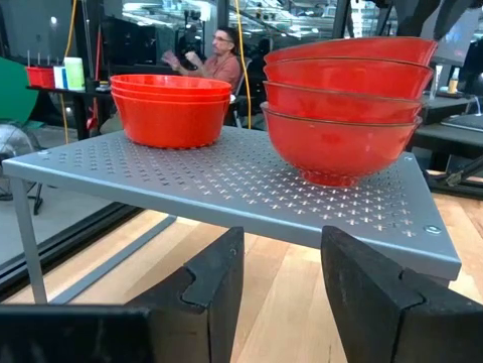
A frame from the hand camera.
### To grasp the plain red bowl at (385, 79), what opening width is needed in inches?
0.7 inches

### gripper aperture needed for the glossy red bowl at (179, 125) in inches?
1.8 inches

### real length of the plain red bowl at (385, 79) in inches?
4.2 inches

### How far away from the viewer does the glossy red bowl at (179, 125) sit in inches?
12.4 inches

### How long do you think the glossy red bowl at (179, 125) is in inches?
3.9 inches

